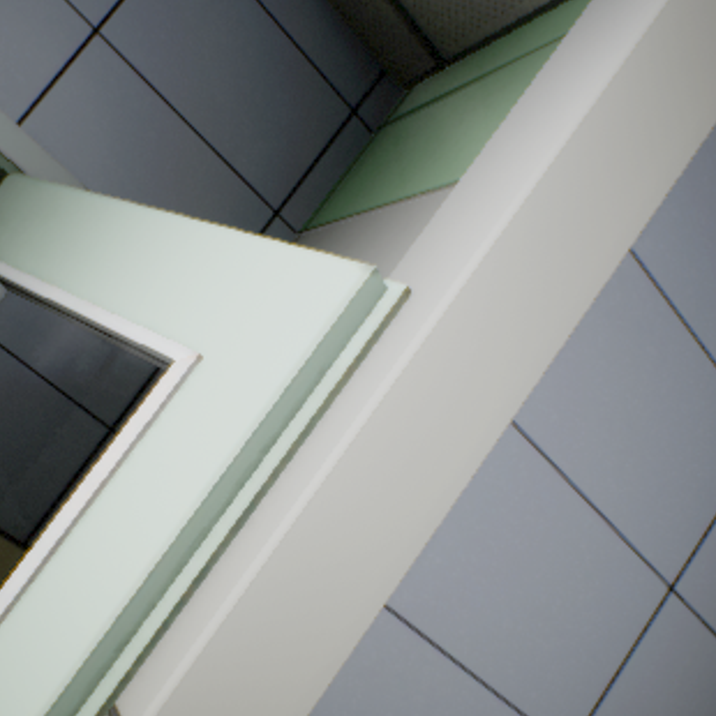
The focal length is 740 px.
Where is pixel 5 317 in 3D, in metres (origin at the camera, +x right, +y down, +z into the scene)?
(-1.13, -0.13, 2.26)

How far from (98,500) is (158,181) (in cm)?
153

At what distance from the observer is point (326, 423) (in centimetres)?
152

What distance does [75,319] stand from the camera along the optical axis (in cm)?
170

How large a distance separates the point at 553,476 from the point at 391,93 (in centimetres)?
178

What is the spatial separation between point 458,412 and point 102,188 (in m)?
1.51

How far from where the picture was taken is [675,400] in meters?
1.93

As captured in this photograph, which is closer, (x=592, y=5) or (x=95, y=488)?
(x=95, y=488)

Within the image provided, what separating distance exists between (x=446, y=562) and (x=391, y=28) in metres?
1.95

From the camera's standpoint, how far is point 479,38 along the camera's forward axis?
260 cm

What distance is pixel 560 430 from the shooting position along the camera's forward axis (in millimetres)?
1748

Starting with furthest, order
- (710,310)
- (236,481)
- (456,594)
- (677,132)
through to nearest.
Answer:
(710,310) → (677,132) → (456,594) → (236,481)

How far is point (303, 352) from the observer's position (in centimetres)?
127

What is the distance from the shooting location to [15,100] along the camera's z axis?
2.28 m

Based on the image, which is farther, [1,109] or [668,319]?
[1,109]

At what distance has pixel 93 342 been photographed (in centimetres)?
240

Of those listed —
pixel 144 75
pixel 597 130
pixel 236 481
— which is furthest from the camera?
pixel 144 75

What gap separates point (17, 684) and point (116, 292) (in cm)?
85

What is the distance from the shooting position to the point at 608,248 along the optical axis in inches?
69.0

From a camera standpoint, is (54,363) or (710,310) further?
(54,363)

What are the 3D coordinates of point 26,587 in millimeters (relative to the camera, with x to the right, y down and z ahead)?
(-584, 404, 1188)

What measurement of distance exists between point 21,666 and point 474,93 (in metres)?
2.00

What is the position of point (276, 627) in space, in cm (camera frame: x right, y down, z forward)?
(-16, 52, 135)
